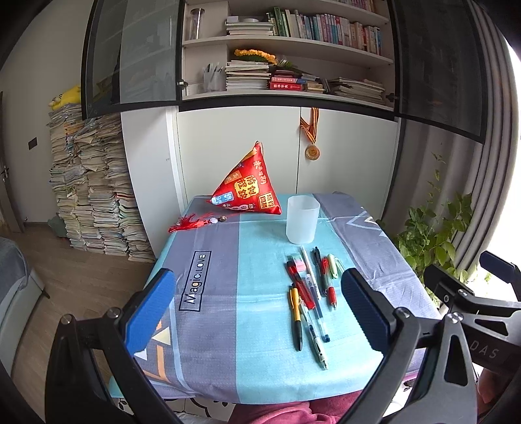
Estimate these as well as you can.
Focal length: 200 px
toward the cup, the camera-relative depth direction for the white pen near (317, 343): farther
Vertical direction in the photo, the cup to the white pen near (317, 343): down.
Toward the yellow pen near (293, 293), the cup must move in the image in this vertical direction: down.
